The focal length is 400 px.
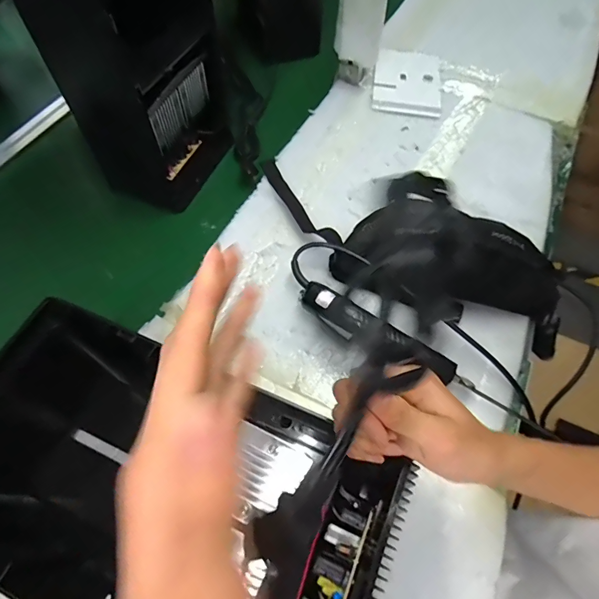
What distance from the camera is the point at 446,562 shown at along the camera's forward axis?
0.39 metres

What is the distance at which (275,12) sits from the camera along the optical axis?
0.84 metres

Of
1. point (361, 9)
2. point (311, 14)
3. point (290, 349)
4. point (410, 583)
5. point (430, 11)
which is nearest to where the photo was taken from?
point (410, 583)

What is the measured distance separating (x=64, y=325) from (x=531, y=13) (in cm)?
136.8

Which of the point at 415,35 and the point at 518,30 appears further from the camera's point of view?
the point at 415,35

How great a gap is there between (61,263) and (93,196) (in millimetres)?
135

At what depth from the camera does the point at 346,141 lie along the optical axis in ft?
2.23

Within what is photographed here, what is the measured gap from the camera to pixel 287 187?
61.9cm

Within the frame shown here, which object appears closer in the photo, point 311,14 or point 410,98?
point 410,98

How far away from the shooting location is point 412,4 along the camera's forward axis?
128.5 centimetres

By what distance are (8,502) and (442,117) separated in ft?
2.69

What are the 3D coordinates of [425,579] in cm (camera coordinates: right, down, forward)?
(12.1, 26.8, 38.3)

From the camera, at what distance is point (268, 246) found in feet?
1.86

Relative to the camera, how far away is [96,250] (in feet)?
2.31

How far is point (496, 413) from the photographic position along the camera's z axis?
456 mm

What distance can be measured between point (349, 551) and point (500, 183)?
602 mm

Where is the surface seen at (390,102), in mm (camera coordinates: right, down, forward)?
(166, -359, 729)

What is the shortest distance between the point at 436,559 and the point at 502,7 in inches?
57.01

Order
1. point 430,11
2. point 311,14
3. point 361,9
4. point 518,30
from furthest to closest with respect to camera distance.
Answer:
point 430,11
point 518,30
point 311,14
point 361,9

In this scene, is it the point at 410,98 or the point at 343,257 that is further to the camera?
the point at 410,98

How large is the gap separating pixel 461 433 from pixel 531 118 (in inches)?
27.67

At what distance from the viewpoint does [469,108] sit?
2.497 feet

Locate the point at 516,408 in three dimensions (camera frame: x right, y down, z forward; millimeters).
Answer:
(251, 126, 463)
